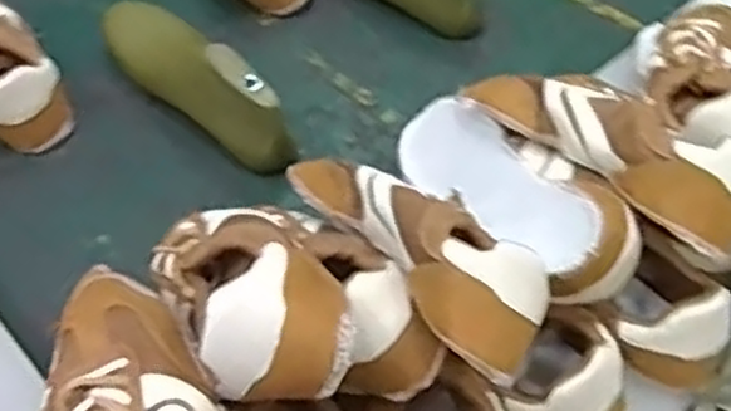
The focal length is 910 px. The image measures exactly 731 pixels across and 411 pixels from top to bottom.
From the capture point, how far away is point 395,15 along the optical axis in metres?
0.95

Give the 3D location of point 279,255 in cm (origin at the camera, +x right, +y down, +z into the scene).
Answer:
(-4.7, 2.7, 49.8)

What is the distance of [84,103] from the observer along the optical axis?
846 mm

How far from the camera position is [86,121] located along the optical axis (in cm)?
83.9

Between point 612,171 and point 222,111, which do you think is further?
point 222,111

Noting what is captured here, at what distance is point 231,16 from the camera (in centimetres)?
93.3

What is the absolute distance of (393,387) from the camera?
0.54 metres

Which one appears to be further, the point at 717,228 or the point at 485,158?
the point at 485,158

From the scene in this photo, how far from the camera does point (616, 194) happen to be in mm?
583

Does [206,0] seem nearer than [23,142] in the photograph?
No

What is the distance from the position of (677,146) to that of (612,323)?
0.413 ft

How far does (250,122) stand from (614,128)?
0.31 m

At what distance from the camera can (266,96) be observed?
0.76 meters

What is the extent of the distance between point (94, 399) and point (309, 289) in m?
0.13

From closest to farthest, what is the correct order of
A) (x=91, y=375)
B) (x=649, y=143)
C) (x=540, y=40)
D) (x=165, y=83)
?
(x=91, y=375)
(x=649, y=143)
(x=165, y=83)
(x=540, y=40)

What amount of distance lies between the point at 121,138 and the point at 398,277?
388 millimetres

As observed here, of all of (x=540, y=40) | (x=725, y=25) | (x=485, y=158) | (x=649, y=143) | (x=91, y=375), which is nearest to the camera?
(x=91, y=375)

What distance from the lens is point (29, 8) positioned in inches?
36.59

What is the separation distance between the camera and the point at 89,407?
483 mm

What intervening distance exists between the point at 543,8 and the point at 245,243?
1.799 feet

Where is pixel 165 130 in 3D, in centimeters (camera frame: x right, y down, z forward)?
(-18.4, -6.9, 83.4)

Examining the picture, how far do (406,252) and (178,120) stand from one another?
1.252 ft

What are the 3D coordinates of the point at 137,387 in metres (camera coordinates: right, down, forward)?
(-0.121, 0.097, 0.481)
